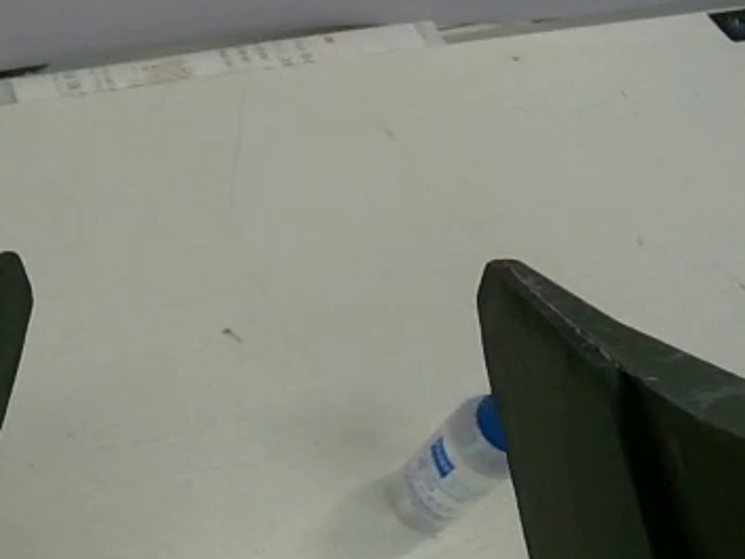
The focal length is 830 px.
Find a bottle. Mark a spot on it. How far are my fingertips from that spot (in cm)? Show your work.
Where the fingertips would meet: at (249, 276), depth ≈ 14.9 cm
Bottle: at (456, 469), depth ≈ 31.8 cm
Forward = object depth - fingertip depth = 31.8 - 14.9 = 16.9 cm
Right of the fingertips ≈ 7.4 cm
Down from the fingertips ≈ 9.4 cm
Distance = sqrt(forward^2 + right^2 + down^2) = sqrt(16.9^2 + 7.4^2 + 9.4^2) = 20.7 cm
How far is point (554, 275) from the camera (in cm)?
47.2
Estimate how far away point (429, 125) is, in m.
0.526
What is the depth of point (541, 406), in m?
0.115
